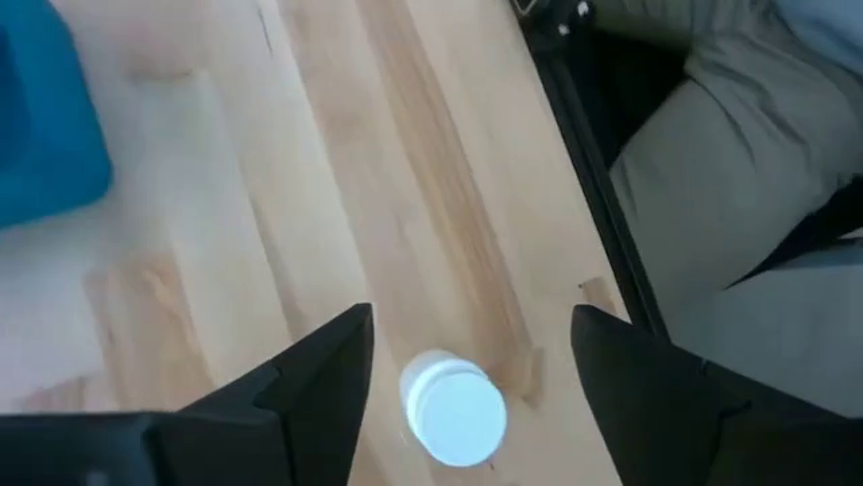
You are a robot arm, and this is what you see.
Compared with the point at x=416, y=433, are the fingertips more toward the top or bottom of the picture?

Top.

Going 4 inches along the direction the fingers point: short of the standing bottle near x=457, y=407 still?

No.

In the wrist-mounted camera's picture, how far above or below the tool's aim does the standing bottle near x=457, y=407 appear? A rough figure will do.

Down: 3 inches.

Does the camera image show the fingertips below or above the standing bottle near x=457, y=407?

Above.

